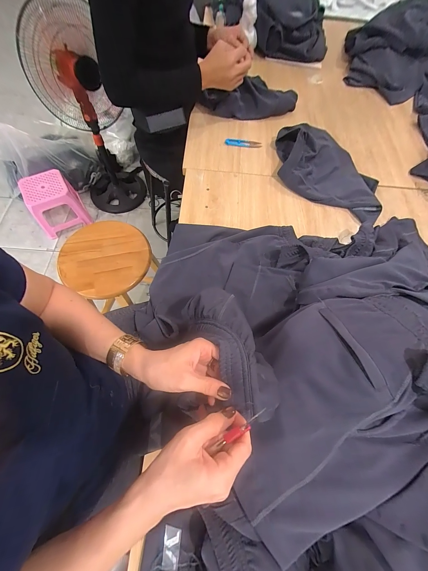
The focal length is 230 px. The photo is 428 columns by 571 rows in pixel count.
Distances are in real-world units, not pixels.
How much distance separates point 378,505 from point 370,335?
203 millimetres

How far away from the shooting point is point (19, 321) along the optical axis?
0.689 feet

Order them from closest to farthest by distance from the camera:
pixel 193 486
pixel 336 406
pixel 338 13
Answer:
pixel 193 486
pixel 336 406
pixel 338 13

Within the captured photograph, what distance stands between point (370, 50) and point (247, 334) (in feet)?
4.269

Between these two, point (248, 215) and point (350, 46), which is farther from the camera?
point (350, 46)

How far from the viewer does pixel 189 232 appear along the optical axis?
586mm

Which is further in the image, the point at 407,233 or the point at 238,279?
the point at 407,233

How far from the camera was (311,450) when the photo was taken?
0.302 m

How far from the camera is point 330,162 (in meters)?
0.674

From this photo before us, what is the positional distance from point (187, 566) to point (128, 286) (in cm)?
59.6

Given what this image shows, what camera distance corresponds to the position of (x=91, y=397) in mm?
300

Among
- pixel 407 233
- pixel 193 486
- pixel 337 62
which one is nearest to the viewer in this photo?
pixel 193 486

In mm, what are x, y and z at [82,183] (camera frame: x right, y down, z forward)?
(-856, -662, 1477)

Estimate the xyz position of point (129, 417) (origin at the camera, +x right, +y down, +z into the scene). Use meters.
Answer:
(-0.151, 0.235, 0.406)

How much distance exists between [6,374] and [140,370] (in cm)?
12.0

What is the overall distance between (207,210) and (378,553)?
0.673 m

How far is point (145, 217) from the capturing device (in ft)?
5.105

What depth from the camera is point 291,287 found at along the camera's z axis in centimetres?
47.1

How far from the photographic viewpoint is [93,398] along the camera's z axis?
1.017ft

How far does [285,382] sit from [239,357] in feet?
0.332

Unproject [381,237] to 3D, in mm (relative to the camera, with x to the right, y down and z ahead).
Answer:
(424, -121, 576)

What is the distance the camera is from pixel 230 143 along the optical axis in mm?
737
